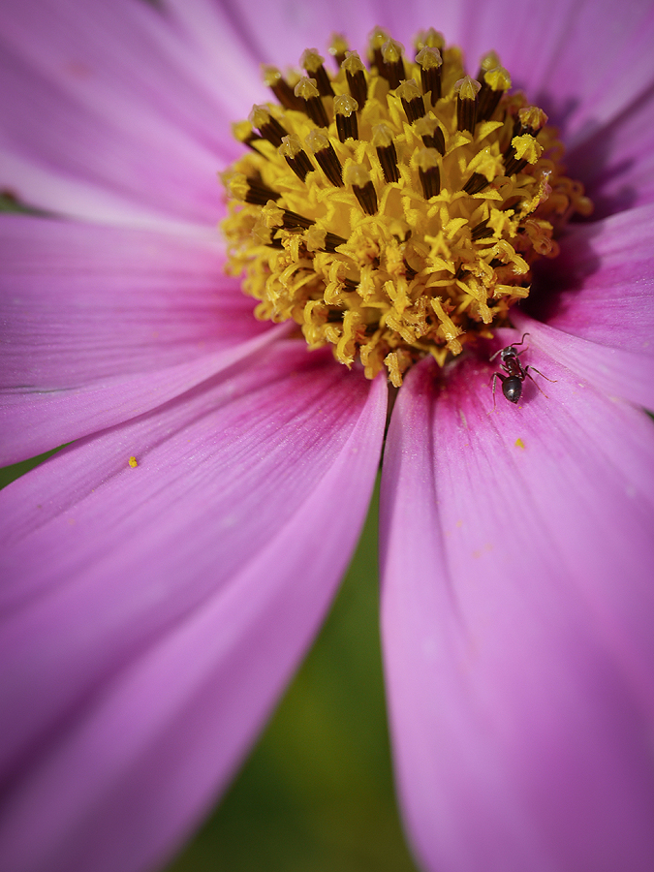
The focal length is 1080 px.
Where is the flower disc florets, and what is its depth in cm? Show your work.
Pixel: (394, 202)
Edge pixels: (229, 255), (560, 147)
Span in the image = √((560 - 229)² + (255 - 147)²) = 348 px
Physical span ≈ 1.5 cm
Distance from the camera = focal length × physical span / span in the image = 1080 × 1.5 / 348 = 4.7 cm
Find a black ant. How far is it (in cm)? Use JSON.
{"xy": [513, 372], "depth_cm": 4.3}
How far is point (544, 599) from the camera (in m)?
0.037
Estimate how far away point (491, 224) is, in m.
0.044
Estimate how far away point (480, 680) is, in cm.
3.5
